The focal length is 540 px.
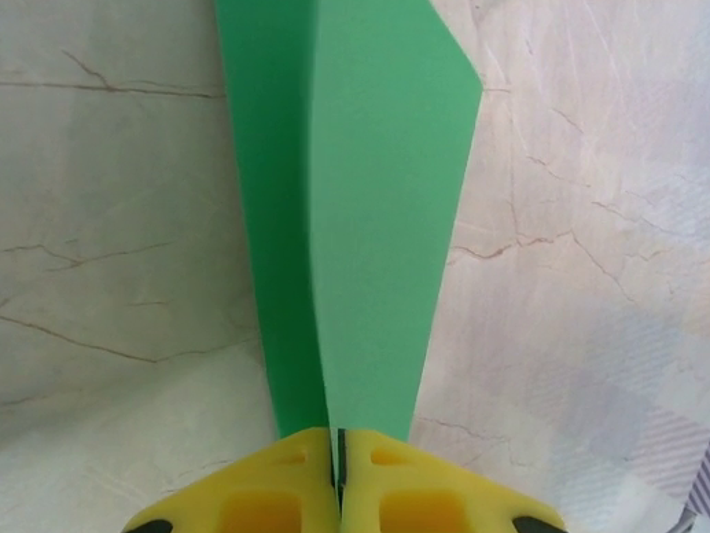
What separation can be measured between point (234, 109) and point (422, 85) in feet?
0.168

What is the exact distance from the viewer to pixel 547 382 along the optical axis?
9.00 inches

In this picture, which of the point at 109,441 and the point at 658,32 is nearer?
the point at 109,441

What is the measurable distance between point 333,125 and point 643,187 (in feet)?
0.580

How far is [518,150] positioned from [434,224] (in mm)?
40

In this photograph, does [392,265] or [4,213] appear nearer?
[4,213]

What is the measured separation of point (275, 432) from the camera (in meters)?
0.131

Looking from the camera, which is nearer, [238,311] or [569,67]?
[238,311]

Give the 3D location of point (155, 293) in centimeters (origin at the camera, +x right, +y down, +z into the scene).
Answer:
(-3.7, 0.5, 10.0)

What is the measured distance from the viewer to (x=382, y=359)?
0.151 metres

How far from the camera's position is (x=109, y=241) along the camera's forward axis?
9.1 cm

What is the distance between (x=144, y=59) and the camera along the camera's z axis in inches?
3.38

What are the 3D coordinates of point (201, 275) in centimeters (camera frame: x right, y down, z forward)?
(-3.0, 0.2, 10.5)

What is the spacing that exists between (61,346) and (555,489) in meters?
0.258

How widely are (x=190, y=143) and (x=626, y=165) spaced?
186 mm

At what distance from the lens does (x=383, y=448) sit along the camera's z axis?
81 mm

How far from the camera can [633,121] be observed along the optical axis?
211mm

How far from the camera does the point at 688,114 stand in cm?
24.7

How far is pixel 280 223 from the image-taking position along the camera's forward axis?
0.114 m

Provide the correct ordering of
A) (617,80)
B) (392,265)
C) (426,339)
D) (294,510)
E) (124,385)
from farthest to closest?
(617,80), (426,339), (392,265), (124,385), (294,510)

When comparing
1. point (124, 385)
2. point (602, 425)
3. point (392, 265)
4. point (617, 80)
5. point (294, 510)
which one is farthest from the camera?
point (602, 425)

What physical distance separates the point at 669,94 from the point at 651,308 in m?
0.117

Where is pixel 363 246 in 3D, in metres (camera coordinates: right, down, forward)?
(0.002, -0.005, 0.133)
